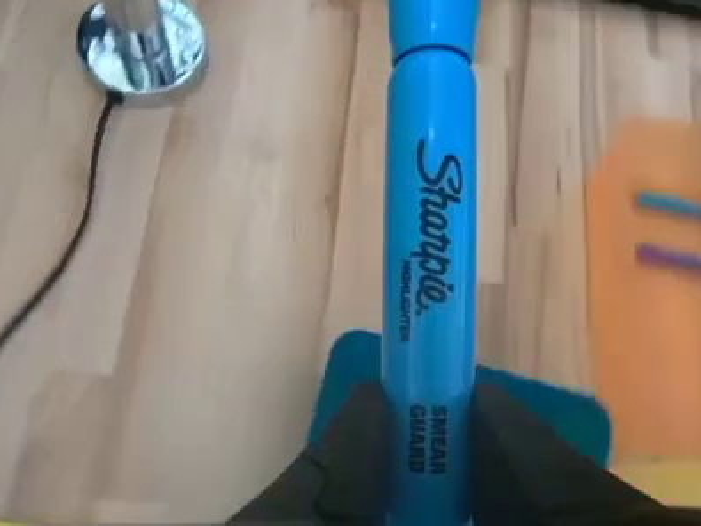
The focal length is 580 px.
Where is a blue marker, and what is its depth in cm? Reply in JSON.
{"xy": [432, 107], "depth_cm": 10.2}
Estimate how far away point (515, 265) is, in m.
0.459
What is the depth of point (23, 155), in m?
0.419
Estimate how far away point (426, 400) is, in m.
0.097
